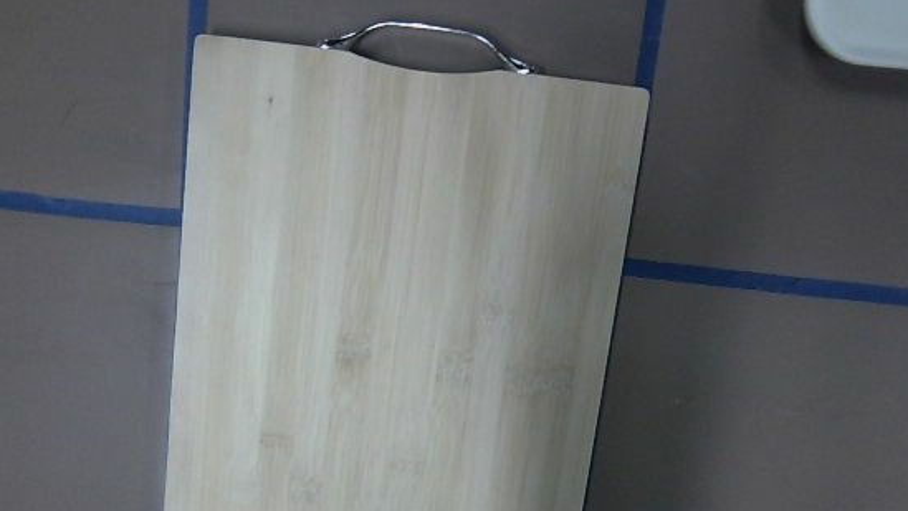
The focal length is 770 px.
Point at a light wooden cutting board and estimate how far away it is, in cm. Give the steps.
Location: (402, 237)
Opposite edges: (178, 321), (603, 375)
Apparent size = sqrt((603 - 178)^2 + (375 - 321)^2) = 428 px
Real size: about 24.1 cm
Distance = focal length * real size / apparent size = 770 * 24.1 / 428 = 43.4 cm
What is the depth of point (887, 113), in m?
0.406
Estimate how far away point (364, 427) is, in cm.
43.8
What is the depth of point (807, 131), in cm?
40.9
